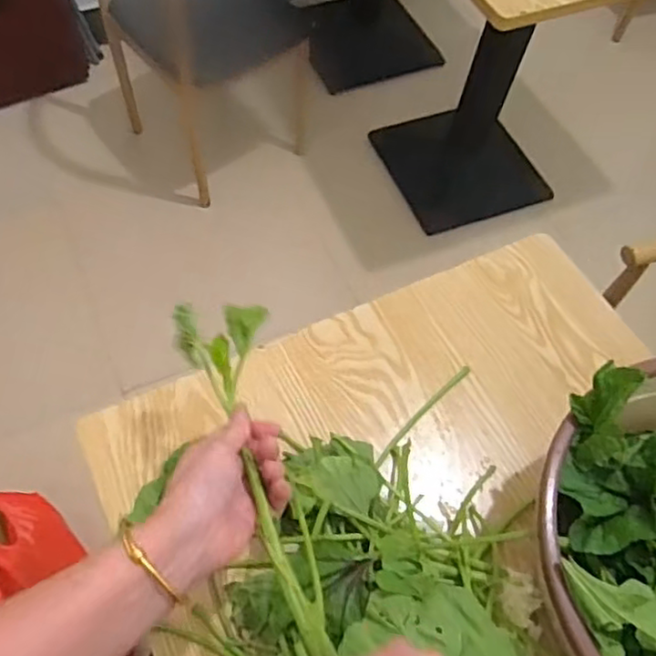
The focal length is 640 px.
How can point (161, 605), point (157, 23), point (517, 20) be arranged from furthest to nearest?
point (157, 23) → point (517, 20) → point (161, 605)

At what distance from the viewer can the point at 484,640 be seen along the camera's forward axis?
1.669ft

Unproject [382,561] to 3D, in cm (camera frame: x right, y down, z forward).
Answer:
(4.3, 19.1, 53.3)

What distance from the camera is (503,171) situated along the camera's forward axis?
1684 millimetres

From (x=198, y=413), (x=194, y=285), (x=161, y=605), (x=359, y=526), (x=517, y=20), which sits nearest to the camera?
(x=161, y=605)

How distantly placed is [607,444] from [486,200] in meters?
1.25

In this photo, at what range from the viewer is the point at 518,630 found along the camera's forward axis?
1.816ft

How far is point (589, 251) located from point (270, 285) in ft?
2.57

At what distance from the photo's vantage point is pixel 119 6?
56.28 inches

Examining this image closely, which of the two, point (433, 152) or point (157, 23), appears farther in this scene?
point (433, 152)

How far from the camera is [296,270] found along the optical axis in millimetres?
1666

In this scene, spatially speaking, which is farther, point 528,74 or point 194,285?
point 528,74

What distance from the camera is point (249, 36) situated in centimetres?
152.7

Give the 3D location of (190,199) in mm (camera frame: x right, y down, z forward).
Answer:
(-355, -330, 1629)

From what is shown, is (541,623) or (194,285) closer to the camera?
(541,623)

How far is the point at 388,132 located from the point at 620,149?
0.83m

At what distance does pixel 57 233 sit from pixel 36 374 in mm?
357

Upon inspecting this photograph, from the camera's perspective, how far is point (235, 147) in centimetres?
168.1

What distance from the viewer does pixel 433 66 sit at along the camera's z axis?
1938mm

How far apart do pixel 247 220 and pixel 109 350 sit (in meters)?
0.49

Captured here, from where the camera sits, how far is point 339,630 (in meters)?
0.50

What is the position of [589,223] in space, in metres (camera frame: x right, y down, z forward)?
(0.658, -0.265, 1.649)

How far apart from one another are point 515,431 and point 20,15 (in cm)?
160.8
